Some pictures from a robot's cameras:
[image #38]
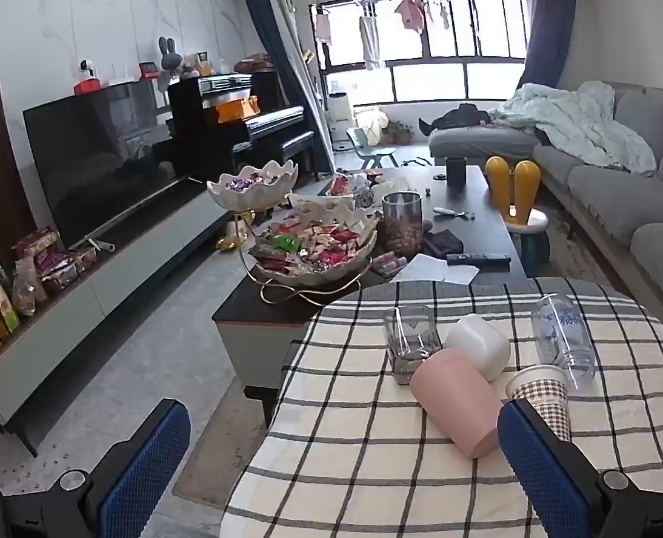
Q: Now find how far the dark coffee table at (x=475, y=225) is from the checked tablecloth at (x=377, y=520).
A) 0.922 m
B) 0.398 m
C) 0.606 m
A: A)
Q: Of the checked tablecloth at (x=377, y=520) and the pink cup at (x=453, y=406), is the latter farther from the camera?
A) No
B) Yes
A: B)
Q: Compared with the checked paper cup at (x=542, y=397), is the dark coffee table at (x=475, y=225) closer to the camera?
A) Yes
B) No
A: B)
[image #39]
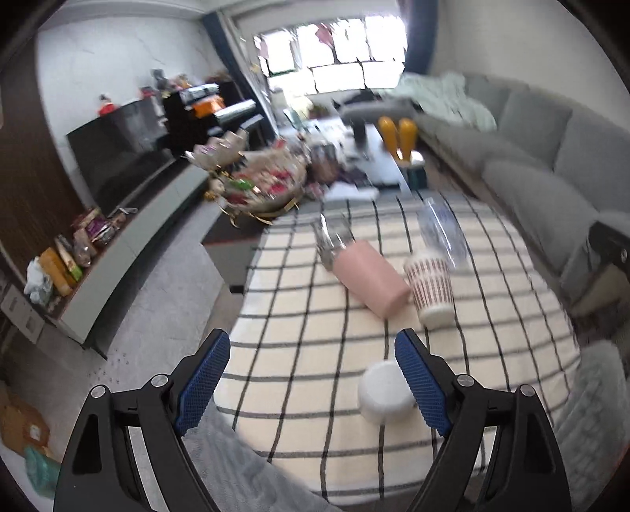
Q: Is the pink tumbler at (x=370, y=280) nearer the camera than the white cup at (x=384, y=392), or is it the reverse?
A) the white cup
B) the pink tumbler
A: A)
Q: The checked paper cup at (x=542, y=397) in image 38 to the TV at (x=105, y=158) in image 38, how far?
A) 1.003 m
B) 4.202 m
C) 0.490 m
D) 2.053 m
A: D)
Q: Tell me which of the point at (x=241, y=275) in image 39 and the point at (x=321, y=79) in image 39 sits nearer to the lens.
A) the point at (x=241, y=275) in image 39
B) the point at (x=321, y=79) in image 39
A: A)
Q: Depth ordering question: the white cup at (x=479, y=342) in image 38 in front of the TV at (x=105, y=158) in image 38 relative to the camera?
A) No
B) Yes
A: B)
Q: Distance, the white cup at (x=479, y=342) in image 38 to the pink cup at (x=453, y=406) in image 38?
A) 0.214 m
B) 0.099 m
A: B)
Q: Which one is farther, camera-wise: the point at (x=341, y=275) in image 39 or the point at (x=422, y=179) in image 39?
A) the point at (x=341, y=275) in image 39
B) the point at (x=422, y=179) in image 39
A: B)
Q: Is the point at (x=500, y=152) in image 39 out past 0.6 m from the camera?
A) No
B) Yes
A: B)
